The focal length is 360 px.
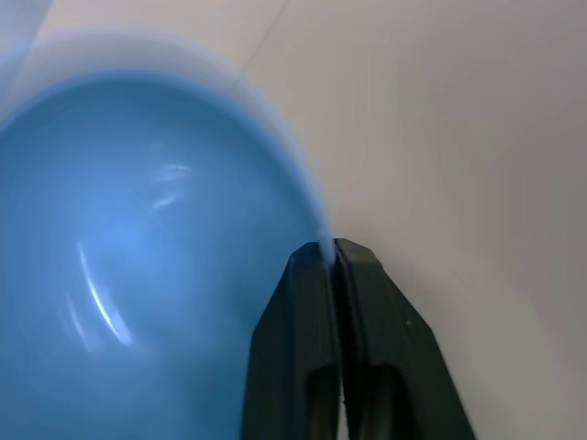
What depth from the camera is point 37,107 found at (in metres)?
0.095

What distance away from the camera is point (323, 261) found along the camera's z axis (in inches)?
3.05

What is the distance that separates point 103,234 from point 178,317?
0.134 ft

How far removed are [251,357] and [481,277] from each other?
9.2 centimetres

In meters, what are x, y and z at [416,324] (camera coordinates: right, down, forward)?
(0.022, 0.019, 0.065)

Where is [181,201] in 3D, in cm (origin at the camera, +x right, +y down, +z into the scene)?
(-3.9, -0.7, 12.6)

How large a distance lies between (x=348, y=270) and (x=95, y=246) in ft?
0.332

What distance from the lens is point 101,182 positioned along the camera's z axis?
0.411ft

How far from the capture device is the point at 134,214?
5.09 inches

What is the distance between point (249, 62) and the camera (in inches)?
8.52

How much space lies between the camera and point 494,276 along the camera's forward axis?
12.0 cm

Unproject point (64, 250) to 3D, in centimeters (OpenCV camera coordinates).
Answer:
(-8.3, 1.1, 13.0)

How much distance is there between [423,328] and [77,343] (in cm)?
12.1

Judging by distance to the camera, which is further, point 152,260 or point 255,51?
point 255,51

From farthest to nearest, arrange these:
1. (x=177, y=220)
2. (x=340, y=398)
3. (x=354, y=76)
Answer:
(x=354, y=76)
(x=177, y=220)
(x=340, y=398)

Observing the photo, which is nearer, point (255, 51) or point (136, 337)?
point (136, 337)

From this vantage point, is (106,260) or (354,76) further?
(354,76)

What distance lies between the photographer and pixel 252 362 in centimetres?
6.2

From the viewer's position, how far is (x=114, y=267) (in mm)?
131

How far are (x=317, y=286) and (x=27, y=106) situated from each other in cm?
9.3

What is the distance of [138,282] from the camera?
0.131 metres

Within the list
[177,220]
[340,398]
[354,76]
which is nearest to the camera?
[340,398]
